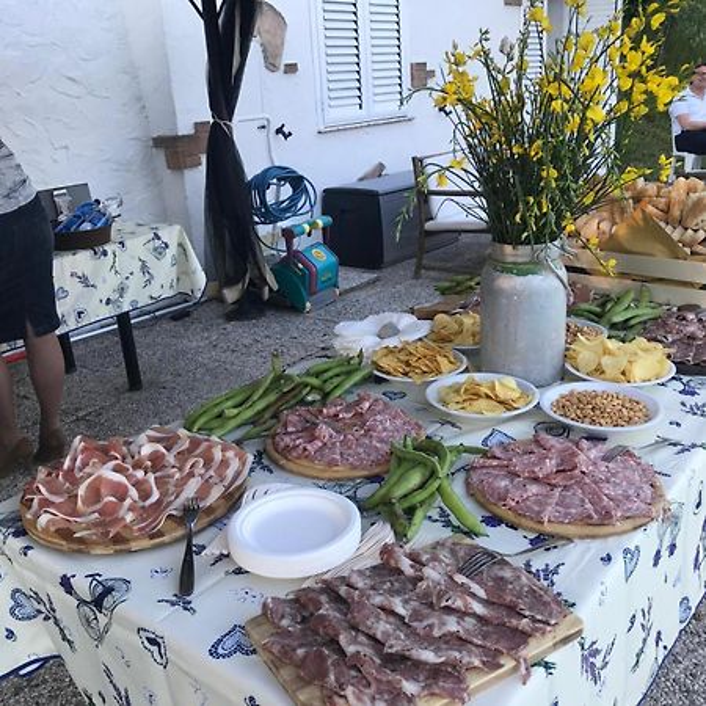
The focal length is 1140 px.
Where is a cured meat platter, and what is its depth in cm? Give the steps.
Position in the image: (132, 490)
Edges: (21, 515), (250, 463)
Span in the image = √((250 − 21)² + (515 − 463)²) = 235 px
Physical span ≈ 34.7 cm
Depth = focal length × physical span / span in the image = 1140 × 34.7 / 235 = 168.3 cm
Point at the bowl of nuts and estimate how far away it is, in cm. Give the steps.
Position in the image: (601, 407)
Edges: (540, 400), (661, 413)
Span in the image = √((661 − 540)² + (413 − 400)²) = 122 px
Physical span ≈ 20.1 cm
Depth = focal length × physical span / span in the image = 1140 × 20.1 / 122 = 187.8 cm
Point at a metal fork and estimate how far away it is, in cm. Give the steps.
Position in the image: (494, 557)
Edges: (457, 570), (571, 540)
Span in the image = √((571 − 457)² + (570 − 540)²) = 118 px
Physical span ≈ 15.5 cm
Depth = focal length × physical span / span in the image = 1140 × 15.5 / 118 = 149.7 cm
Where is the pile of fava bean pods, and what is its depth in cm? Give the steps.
Position in the image: (275, 397)
Edges: (187, 429), (366, 364)
Span in the image = √((366 − 187)² + (429 − 364)²) = 190 px
Physical span ≈ 33.5 cm
Depth = focal length × physical span / span in the image = 1140 × 33.5 / 190 = 201.0 cm
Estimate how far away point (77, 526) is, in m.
1.622
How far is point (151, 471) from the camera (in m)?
1.733
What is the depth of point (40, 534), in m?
1.632
